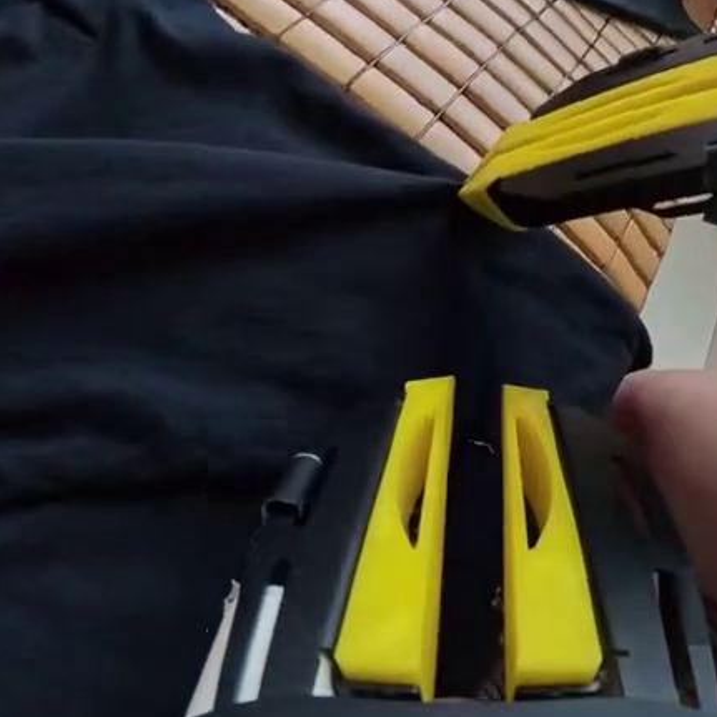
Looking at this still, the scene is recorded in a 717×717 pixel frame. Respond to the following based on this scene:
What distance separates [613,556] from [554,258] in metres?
0.177

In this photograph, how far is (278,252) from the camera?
17.7cm

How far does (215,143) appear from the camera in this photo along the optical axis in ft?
0.567

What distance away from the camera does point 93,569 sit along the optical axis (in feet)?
0.510

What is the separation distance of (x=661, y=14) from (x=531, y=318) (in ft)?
1.102

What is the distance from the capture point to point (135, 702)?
0.151 meters

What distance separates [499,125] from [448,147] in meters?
0.039

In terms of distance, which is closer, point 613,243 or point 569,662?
point 569,662

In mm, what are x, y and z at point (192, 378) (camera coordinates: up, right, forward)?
(-7, -60, 168)

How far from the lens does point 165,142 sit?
16.2cm

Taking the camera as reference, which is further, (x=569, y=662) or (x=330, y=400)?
(x=330, y=400)

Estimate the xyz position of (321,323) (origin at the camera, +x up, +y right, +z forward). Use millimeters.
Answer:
(13, -14, 182)

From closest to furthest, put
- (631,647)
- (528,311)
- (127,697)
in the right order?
(631,647) < (127,697) < (528,311)

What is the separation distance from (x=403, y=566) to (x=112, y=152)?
0.553ft

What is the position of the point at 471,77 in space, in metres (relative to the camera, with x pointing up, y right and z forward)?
(0.153, 0.053, 0.223)

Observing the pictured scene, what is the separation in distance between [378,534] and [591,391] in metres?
0.188

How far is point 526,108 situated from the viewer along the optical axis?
23.0 centimetres

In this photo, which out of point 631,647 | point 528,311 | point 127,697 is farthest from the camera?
point 528,311

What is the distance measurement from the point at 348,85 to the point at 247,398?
0.148m

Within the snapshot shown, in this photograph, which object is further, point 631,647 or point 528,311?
point 528,311

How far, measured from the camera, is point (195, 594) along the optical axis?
0.166 metres

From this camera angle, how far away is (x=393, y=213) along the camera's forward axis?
0.190 metres

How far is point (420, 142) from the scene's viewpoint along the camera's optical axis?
0.684ft
